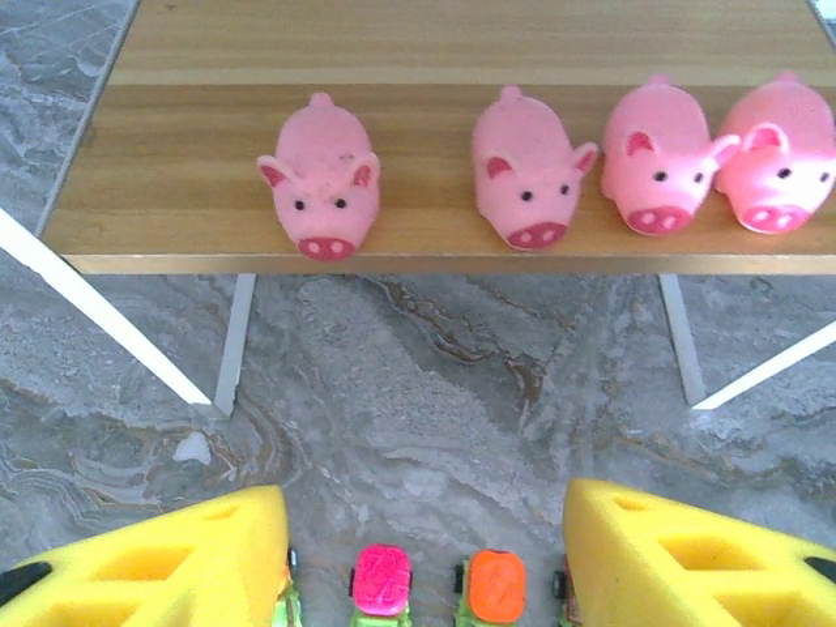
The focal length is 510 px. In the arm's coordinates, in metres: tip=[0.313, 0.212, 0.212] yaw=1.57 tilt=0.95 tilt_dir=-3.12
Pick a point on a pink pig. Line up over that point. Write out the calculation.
Pink pig: at (323, 170)
Spot straight below the gripper: (434, 566)
Offset right in the image ≈ -0.027 m
Offset up in the image ≈ 0.089 m
Image right, in the arm's axes = (cos(yaw), sin(yaw)) = (cos(1.57), sin(1.57)) = (0.001, 1.000)
Image up, in the arm's axes = (-sin(yaw), cos(yaw)) = (-1.000, 0.001)
Move = offset right × image right + offset up × image up = -0.027 × (0.001, 1.000) + 0.089 × (-1.000, 0.001) = (-0.089, -0.027) m
Target = tip + move = (0.313, 0.212) + (-0.089, -0.027) = (0.224, 0.185) m
Distance to move = √((-0.089)² + (-0.027)²) = 0.093 m
Lined up before moving (within 0.02 m)? 0.093 ≥ 0.02, so no
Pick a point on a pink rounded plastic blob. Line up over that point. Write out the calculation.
Pink rounded plastic blob: at (776, 182)
Spot straight below the gripper: (434, 566)
Offset right in the image ≈ 0.104 m
Offset up in the image ≈ 0.090 m
Image right, in the arm's axes = (cos(yaw), sin(yaw)) = (cos(1.57), sin(1.57)) = (0.001, 1.000)
Image up, in the arm's axes = (-sin(yaw), cos(yaw)) = (-1.000, 0.001)
Move = offset right × image right + offset up × image up = 0.104 × (0.001, 1.000) + 0.090 × (-1.000, 0.001) = (-0.090, 0.104) m
Target = tip + move = (0.313, 0.212) + (-0.090, 0.104) = (0.223, 0.316) m
Distance to move = √((-0.090)² + 0.104²) = 0.138 m
Lined up before moving (within 0.02 m)? 0.138 ≥ 0.02, so no
